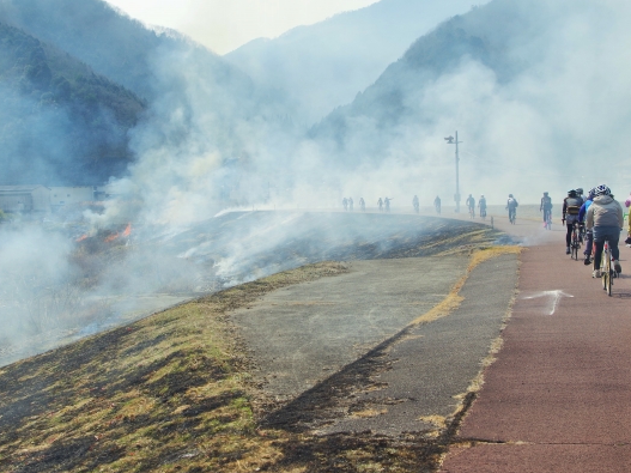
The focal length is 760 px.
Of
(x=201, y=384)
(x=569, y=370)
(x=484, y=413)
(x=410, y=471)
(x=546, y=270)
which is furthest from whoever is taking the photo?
(x=546, y=270)

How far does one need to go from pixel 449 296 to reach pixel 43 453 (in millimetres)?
8632

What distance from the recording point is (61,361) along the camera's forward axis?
14275 mm

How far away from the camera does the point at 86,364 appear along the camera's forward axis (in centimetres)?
1309

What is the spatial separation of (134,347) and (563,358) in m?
7.65

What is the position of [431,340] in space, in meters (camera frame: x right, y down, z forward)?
(1.51, 1.35, 9.91)

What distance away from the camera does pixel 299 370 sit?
911 cm

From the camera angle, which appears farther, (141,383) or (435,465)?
(141,383)

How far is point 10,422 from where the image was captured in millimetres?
10383

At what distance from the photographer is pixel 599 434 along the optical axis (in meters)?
5.61

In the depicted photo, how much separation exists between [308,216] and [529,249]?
126 ft

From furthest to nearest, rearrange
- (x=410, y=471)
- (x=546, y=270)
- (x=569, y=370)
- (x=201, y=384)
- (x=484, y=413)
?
(x=546, y=270)
(x=201, y=384)
(x=569, y=370)
(x=484, y=413)
(x=410, y=471)

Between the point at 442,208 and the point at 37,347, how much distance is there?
46.6 metres

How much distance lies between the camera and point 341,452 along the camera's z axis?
568 cm

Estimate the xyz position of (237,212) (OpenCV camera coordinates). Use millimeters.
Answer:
(-7337, -2252, 71399)

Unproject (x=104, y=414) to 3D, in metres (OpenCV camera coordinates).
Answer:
(-2.57, 2.18, 9.23)

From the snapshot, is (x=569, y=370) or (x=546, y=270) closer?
(x=569, y=370)

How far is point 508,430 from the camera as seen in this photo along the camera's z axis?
580cm

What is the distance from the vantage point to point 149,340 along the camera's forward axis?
43.5 feet

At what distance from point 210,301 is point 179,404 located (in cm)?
830

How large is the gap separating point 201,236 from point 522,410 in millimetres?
55085

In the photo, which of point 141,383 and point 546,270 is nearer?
point 141,383

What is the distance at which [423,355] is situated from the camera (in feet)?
29.6
